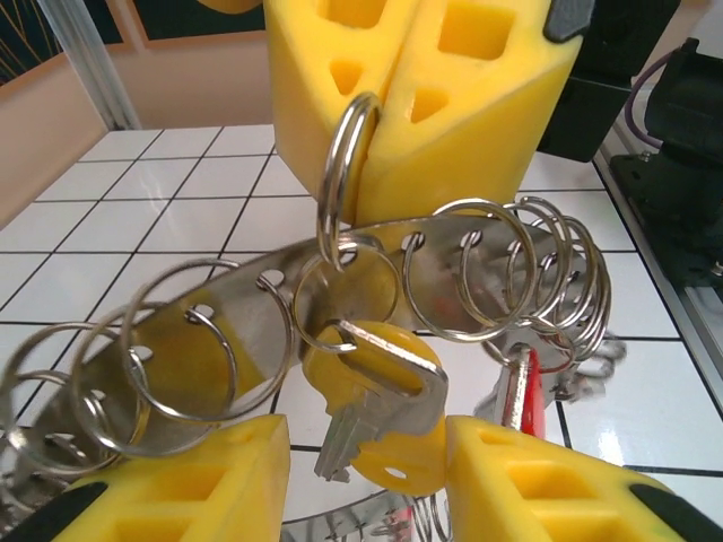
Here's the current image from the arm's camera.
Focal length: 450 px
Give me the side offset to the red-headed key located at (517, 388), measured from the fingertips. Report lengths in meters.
right: 0.035
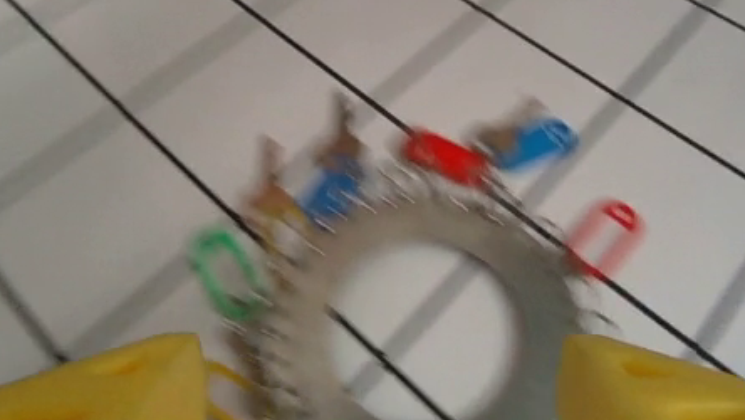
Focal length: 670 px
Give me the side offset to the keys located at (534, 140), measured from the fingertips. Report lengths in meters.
right: 0.085
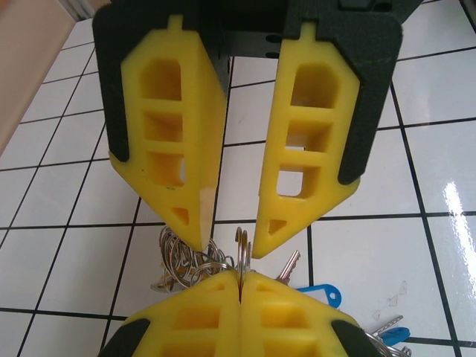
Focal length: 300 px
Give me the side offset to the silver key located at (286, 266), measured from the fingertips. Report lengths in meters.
right: 0.044
